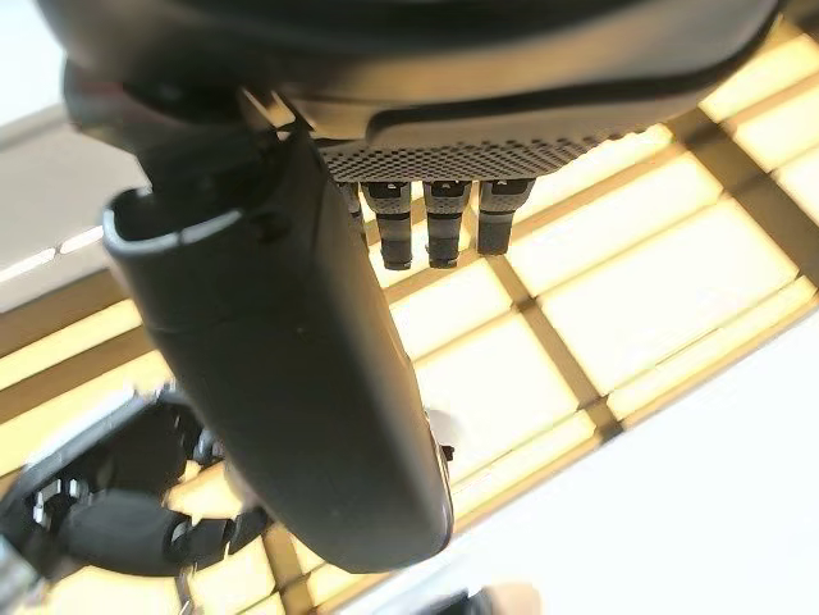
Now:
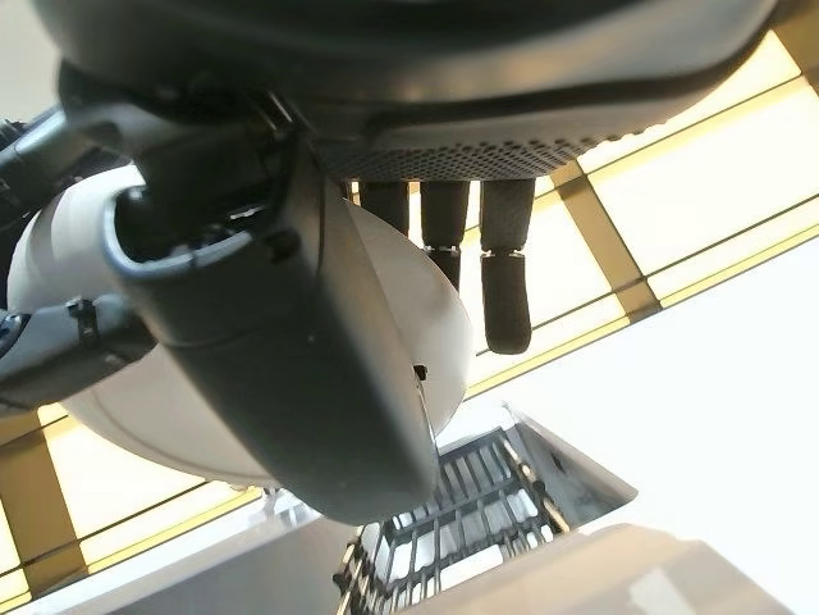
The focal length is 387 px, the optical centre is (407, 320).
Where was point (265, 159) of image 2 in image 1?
on the gripper
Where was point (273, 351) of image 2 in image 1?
on the gripper
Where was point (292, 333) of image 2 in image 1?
on the gripper
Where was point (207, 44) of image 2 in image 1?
on the gripper
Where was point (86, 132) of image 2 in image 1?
on the gripper
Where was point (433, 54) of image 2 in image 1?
on the gripper
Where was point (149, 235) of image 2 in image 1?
on the gripper
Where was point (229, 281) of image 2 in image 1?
on the gripper
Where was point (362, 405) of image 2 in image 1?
on the gripper
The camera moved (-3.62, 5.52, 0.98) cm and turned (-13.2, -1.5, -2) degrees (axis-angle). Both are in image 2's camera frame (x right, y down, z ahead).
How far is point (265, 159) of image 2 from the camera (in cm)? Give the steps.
In image 1: it moves with the camera, so can't triangulate
Estimated depth ≈ 4.9 cm
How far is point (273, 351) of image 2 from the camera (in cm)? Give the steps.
In image 1: it moves with the camera, so can't triangulate
Estimated depth ≈ 5.7 cm
